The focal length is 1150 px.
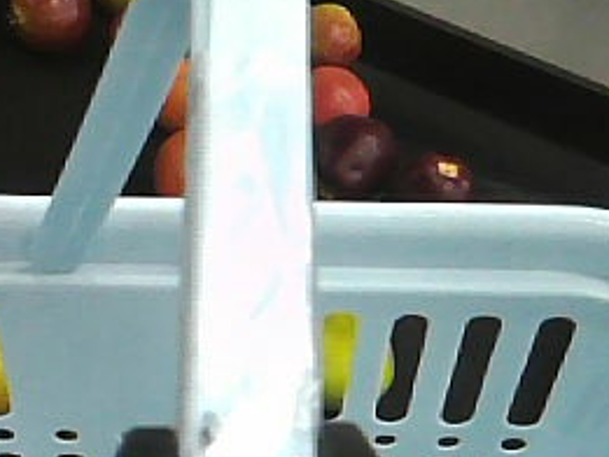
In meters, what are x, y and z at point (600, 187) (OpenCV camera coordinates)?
(0.298, -0.041, 1.184)

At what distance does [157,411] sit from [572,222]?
0.111m

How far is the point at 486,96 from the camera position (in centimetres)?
125.2

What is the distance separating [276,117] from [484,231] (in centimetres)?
12.6

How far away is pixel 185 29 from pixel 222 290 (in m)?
0.062

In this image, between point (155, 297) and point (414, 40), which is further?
point (414, 40)

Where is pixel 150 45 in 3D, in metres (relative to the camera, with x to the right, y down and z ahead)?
(-0.024, -0.028, 0.176)

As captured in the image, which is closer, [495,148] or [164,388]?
[164,388]

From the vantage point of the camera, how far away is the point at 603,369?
0.878ft

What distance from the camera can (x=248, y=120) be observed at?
133mm

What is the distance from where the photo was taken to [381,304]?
0.841 feet

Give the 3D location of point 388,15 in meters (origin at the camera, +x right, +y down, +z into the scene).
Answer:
(0.091, -0.232, 1.259)

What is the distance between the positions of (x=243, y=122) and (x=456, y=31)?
3.754 feet

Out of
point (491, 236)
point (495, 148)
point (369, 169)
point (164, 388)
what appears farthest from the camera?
point (495, 148)

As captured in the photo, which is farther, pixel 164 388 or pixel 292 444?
pixel 164 388

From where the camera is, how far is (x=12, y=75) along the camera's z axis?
3.504 ft

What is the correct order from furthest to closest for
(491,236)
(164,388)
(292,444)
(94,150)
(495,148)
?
1. (495,148)
2. (164,388)
3. (491,236)
4. (94,150)
5. (292,444)

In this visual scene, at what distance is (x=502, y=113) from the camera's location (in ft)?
4.101

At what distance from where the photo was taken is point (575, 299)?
0.835ft

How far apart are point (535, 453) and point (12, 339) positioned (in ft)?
0.437

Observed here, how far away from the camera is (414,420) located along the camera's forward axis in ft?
0.975

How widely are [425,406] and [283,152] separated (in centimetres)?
17.5

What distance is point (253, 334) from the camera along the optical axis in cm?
11.6
